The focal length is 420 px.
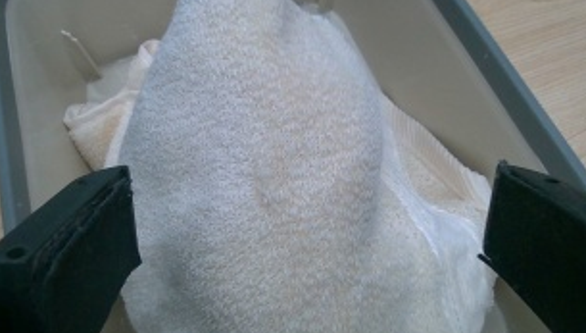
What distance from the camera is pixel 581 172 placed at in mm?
151

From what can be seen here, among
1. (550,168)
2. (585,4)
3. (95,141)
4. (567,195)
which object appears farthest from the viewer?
(585,4)

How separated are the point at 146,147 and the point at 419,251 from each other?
0.093 meters

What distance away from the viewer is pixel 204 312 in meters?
0.109

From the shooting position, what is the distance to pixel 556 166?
6.20 inches

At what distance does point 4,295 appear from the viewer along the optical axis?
5.7 centimetres

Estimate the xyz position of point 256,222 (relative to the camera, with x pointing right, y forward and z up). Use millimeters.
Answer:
(-10, 111, -15)

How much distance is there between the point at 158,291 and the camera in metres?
0.121

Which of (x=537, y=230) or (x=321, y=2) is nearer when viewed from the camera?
(x=537, y=230)

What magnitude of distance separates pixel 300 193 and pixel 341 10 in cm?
19.6

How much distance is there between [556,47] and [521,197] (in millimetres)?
254

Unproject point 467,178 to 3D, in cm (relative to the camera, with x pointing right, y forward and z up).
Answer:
(7.8, 19.3, -0.5)

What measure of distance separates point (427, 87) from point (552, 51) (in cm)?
13.0

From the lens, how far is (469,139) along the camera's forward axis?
19.7 cm

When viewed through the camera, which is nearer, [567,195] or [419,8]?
[567,195]

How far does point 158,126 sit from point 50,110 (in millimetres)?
100

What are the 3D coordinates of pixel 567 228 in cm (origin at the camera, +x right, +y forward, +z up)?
(4.8, 7.6, -1.1)

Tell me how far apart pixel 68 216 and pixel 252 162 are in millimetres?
54

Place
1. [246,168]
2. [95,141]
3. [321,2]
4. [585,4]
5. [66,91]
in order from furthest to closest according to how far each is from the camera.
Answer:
[585,4]
[321,2]
[66,91]
[95,141]
[246,168]

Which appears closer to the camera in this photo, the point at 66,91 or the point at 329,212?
the point at 329,212

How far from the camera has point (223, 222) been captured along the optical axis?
11.1cm

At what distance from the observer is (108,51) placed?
24.8cm

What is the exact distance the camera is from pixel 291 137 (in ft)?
0.387
